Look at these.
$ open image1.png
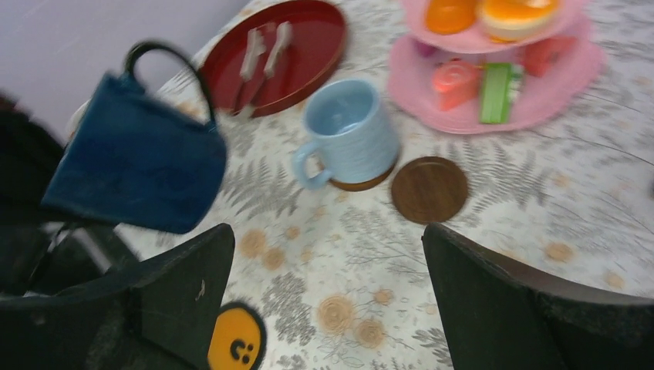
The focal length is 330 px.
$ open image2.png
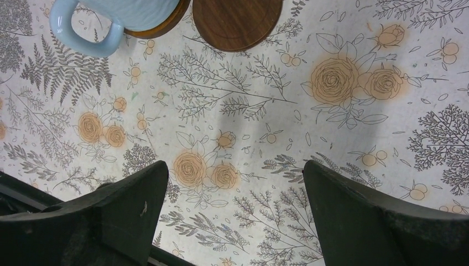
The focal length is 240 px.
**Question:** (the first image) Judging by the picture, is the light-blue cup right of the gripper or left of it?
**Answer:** right

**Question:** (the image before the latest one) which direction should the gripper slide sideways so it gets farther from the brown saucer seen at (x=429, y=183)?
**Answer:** left

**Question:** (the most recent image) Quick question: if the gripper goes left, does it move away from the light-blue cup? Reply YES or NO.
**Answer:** NO

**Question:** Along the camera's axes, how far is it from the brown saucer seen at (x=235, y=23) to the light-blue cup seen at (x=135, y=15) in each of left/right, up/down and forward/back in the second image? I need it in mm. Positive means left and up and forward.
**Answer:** [91, 3, -12]

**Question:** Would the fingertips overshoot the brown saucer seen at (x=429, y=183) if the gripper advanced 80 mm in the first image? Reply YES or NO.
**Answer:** NO

